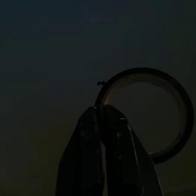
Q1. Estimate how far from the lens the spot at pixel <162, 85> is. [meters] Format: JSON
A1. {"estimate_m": 0.115}

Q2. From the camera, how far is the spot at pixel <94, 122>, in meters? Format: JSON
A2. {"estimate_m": 0.092}

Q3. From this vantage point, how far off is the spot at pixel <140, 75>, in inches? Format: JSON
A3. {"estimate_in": 4.5}

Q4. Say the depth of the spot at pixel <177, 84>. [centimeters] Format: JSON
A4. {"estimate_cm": 11.1}

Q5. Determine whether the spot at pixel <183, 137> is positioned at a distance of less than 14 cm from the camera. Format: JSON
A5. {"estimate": true}

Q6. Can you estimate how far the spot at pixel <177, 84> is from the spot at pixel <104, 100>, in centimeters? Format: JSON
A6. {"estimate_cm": 3.6}

